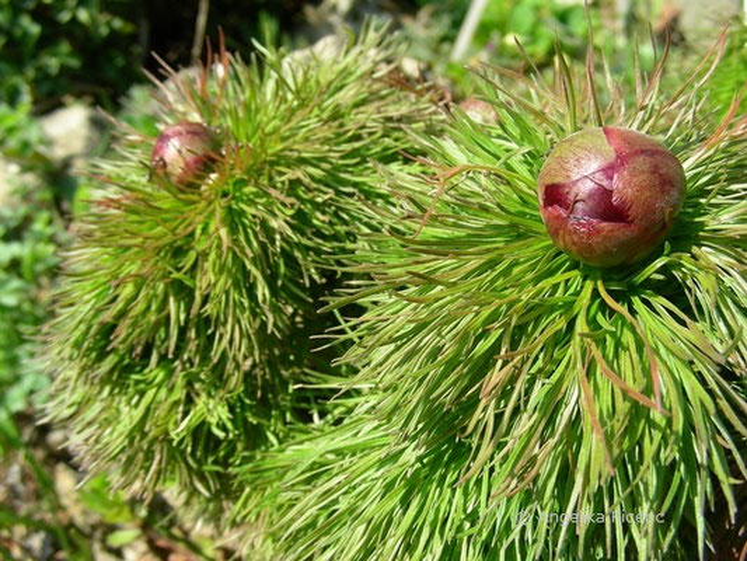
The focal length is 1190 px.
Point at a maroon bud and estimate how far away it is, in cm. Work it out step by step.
Pixel: (610, 195)
Endpoints: (541, 213), (684, 174)
Apparent size = √((684 - 541)² + (213 - 174)²) = 148 px
True size ≈ 3.2 cm
Depth = focal length · true size / apparent size = 1190 · 3.2 / 148 = 25.7 cm
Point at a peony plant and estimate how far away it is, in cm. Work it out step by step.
Pixel: (222, 262)
Endpoints: (112, 477), (365, 31)
Apparent size = √((365 - 112)² + (477 - 31)²) = 513 px
True size ≈ 14.2 cm
Depth = focal length · true size / apparent size = 1190 · 14.2 / 513 = 32.9 cm
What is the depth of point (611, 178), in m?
0.253
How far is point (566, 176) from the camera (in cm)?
25.7
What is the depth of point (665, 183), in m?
0.254
